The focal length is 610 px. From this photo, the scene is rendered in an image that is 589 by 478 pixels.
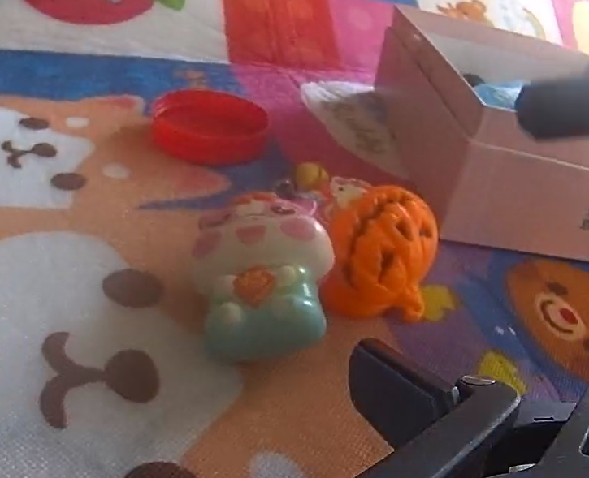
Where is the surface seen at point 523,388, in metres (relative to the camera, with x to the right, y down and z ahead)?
(0.088, 0.056, 0.214)

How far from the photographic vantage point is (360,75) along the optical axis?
476mm

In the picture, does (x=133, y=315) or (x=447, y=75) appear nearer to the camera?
(x=133, y=315)

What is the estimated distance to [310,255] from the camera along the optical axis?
20.0 cm

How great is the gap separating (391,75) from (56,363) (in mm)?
298

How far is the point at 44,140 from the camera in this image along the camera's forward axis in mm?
290

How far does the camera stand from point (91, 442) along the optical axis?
0.156 meters

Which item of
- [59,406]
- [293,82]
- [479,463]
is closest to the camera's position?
[479,463]

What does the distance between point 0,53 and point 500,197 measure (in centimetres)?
32.6

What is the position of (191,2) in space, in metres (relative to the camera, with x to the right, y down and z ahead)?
(-0.075, -0.184, 0.444)

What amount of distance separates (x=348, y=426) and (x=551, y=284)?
0.145m

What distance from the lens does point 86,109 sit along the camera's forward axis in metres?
0.330

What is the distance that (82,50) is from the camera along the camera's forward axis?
1.287ft

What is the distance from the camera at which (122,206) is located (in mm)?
257

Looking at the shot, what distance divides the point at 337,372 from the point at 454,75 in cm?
16.2

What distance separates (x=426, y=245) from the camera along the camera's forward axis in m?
0.232

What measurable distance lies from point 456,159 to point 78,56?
0.876ft

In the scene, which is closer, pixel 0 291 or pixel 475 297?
pixel 0 291

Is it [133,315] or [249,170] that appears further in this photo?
[249,170]

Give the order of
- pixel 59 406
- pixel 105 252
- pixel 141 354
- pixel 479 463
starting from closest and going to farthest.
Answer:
pixel 479 463
pixel 59 406
pixel 141 354
pixel 105 252

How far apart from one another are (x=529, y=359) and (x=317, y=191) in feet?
0.381

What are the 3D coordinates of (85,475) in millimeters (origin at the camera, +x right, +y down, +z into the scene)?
(-53, 64, 147)

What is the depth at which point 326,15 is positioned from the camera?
0.493 metres
